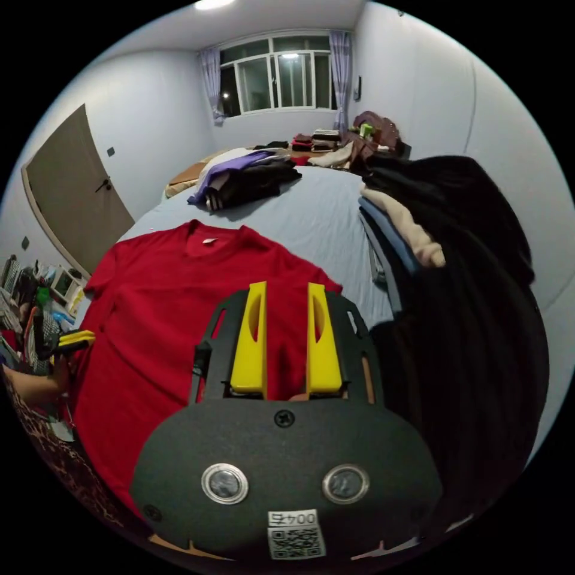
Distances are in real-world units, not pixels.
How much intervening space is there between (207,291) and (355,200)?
0.472 meters

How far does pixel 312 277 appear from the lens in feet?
0.907

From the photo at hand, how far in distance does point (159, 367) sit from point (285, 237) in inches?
13.91

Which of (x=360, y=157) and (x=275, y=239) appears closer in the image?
(x=275, y=239)

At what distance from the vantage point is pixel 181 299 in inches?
10.98

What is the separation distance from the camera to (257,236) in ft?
1.069

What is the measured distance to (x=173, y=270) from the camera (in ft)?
1.049

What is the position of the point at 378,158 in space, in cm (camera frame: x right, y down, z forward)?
(18.7, -28.3, 25.3)

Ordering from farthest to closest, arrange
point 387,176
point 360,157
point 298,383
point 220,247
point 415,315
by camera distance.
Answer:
point 360,157 → point 220,247 → point 387,176 → point 298,383 → point 415,315

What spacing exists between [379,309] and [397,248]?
10.4cm

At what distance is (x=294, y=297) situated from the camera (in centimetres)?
26.3

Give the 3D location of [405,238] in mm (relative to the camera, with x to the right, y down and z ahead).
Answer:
(166, -79, 197)

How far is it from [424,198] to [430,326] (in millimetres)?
166

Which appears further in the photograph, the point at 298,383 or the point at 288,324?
the point at 288,324

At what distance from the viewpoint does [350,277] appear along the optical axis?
292 millimetres

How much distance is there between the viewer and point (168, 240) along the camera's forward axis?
0.381 m

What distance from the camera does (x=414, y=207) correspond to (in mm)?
180

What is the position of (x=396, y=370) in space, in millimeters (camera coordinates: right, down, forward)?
(121, 87, 153)

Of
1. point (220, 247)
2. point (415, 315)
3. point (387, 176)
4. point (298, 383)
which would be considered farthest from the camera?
point (220, 247)

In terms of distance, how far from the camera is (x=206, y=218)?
0.431 meters

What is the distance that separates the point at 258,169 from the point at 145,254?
0.405 m

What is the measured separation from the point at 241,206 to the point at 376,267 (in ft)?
1.333

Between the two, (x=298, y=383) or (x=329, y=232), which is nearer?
(x=298, y=383)
